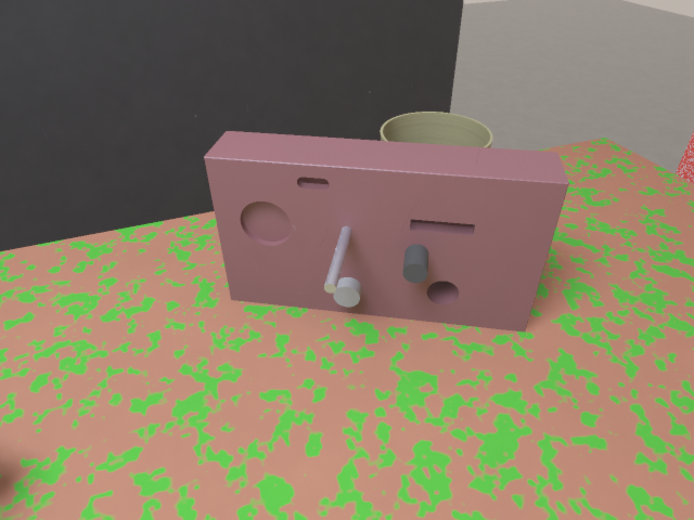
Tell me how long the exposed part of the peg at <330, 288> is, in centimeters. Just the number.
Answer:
5.2
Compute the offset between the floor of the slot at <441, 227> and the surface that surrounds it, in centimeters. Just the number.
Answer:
0.9
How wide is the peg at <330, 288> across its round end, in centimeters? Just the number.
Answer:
0.6
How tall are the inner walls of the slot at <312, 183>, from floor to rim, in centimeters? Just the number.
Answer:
0.6
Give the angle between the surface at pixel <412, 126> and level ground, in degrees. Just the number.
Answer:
86
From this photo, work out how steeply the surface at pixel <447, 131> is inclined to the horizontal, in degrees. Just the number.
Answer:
86
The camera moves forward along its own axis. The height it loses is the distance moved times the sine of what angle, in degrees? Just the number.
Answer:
37
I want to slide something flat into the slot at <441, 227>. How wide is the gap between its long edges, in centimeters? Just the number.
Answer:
0.7
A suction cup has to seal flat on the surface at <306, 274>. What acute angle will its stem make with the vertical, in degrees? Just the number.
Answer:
90
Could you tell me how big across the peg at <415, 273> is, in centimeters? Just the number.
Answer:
1.4
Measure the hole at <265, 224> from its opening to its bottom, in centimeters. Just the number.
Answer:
0.4
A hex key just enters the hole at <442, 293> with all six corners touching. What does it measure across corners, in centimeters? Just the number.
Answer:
1.9
